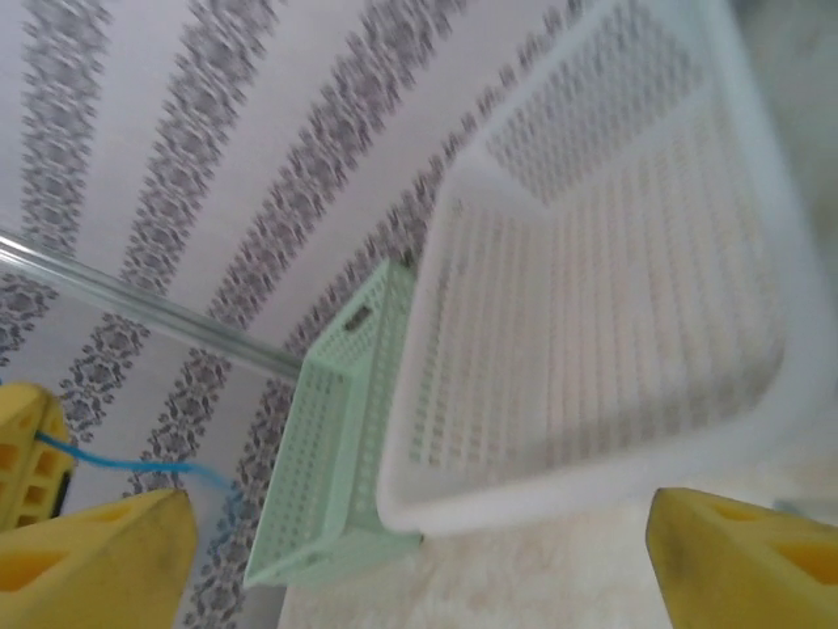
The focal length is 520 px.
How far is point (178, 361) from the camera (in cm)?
81.1
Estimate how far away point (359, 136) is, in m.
0.551
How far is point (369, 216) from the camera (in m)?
0.635
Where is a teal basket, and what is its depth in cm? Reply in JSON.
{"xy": [338, 392], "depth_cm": 77.4}
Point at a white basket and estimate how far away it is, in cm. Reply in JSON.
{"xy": [621, 334], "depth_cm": 34.6}
